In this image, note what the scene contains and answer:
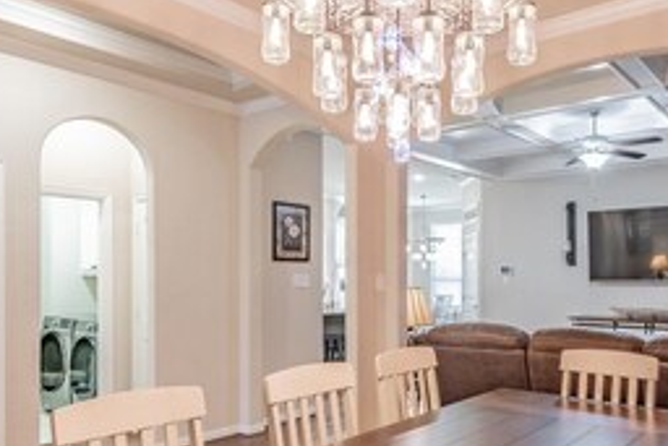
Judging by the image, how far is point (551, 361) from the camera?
3.56 meters

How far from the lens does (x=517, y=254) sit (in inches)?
349

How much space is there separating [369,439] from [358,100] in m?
1.36

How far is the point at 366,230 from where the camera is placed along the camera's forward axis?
4175 mm

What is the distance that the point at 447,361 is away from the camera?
13.1 feet

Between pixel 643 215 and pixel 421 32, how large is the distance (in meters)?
6.58

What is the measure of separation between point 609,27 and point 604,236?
5187mm

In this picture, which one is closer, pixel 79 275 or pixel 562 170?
pixel 79 275

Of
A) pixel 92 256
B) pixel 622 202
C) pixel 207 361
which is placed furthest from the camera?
pixel 622 202

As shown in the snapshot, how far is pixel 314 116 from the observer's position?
13.3ft

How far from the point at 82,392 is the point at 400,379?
4415mm

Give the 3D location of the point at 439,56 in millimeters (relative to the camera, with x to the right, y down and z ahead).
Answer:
(355, -529, 2202)

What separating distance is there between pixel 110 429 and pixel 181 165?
11.2 feet

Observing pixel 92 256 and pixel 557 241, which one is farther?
pixel 557 241

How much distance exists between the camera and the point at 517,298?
8.81 meters

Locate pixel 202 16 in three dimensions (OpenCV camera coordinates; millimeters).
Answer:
(-605, -951, 3309)

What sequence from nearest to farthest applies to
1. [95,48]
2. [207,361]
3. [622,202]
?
[95,48], [207,361], [622,202]

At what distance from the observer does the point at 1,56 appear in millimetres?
4172

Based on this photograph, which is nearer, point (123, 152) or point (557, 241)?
point (123, 152)

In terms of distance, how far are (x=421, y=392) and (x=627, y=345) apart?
1.27 metres

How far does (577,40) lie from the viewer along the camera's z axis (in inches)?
136

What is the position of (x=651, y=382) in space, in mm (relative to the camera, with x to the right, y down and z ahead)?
(1264, 638, 2487)

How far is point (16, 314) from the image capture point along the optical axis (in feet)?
13.5
